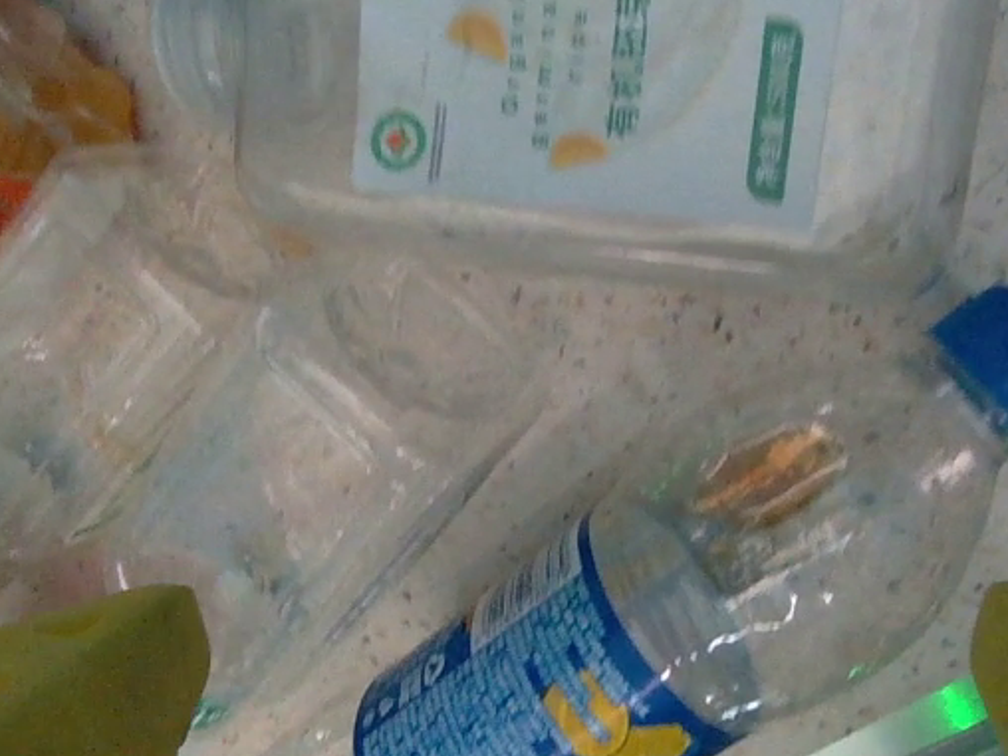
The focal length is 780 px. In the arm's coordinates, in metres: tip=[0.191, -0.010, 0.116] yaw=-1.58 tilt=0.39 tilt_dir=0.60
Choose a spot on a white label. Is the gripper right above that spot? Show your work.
White label: pixel (592, 48)
Going straight down, the gripper lands at: (679, 410)
Gap right in the image: about -0.011 m
Gap up in the image: about 0.078 m
Image right, in the arm's axes = (cos(yaw), sin(yaw)) = (cos(-1.58), sin(-1.58)) = (-0.009, -1.000)
Image up, in the arm's axes = (-sin(yaw), cos(yaw)) = (1.000, -0.009)
Move = gap right * image right + gap up * image up = -0.011 * (-0.009, -1.000) + 0.078 * (1.000, -0.009) = (0.078, 0.010) m
Target = tip + move = (0.191, -0.010) + (0.078, 0.010) = (0.269, 0.000) m
Length of the move = sqrt(0.078^2 + 0.010^2) = 0.079 m
Lined up (within 0.02 m)? 0.079 >= 0.02, so no
